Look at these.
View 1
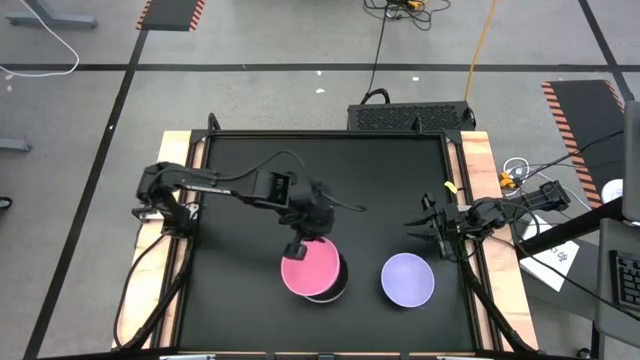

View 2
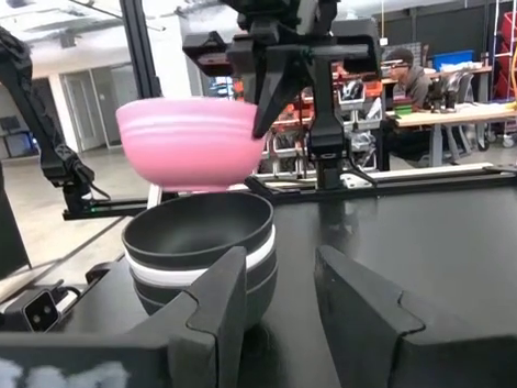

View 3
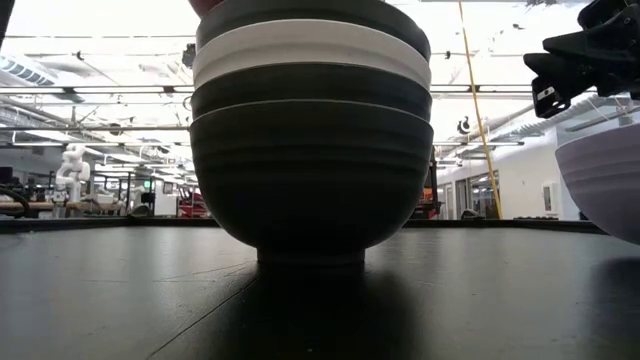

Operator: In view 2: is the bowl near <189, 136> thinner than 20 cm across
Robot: yes
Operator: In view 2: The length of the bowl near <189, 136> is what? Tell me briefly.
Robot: Somewhere around 12.5 cm.
